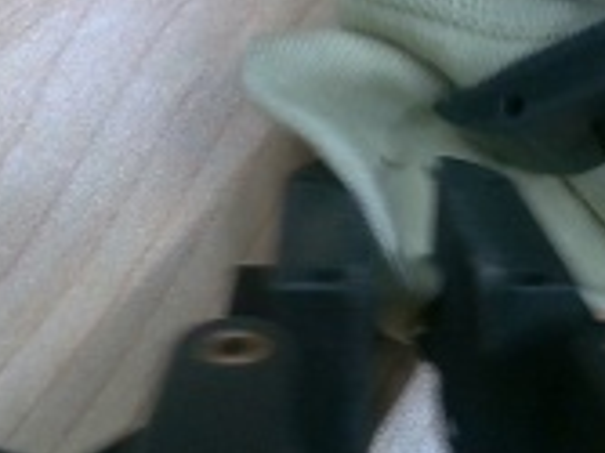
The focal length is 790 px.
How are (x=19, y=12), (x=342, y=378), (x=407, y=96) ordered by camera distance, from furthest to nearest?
1. (x=19, y=12)
2. (x=407, y=96)
3. (x=342, y=378)

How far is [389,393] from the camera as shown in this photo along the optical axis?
0.350ft

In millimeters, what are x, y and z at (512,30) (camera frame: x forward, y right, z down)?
(89, 24, -23)

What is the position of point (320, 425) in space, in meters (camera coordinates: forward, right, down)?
(0.073, 0.002, 0.018)

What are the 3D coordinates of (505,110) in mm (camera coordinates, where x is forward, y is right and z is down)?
(88, 23, -13)

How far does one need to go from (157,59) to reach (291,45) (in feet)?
0.121

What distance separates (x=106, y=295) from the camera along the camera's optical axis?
0.105 metres

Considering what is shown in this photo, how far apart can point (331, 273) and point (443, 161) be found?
27 millimetres

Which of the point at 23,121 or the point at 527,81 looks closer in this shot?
the point at 527,81

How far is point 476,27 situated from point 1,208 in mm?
66

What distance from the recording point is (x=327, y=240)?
0.275 feet

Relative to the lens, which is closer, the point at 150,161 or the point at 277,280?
the point at 277,280

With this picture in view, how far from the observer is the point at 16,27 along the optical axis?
11.6 cm

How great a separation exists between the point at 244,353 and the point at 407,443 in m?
0.045

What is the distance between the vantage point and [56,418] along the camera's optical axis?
0.321 ft

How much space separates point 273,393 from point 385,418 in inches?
1.82

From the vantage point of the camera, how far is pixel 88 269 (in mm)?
106

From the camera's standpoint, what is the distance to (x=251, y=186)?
11.6 centimetres

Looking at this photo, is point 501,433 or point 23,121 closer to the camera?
point 501,433

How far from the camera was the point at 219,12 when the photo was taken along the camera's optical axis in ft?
0.413

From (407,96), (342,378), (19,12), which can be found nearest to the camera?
(342,378)

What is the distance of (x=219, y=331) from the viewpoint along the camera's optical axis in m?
0.072
